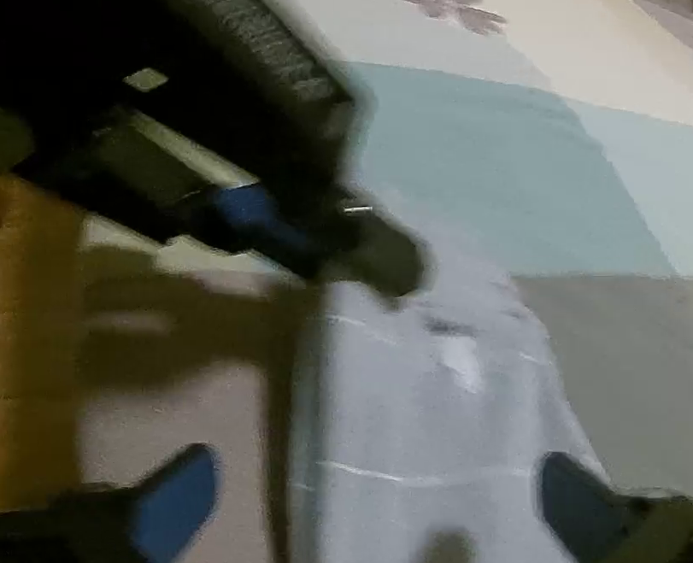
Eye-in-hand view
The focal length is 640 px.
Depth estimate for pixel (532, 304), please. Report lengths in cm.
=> 26.4 centimetres
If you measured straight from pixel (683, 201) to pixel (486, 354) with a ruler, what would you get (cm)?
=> 24.7 centimetres
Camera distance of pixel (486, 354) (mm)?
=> 226 millimetres
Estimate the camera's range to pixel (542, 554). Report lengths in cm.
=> 18.3 centimetres
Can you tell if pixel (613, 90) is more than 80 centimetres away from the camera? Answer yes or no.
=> no
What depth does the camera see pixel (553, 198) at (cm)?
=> 32.7 centimetres
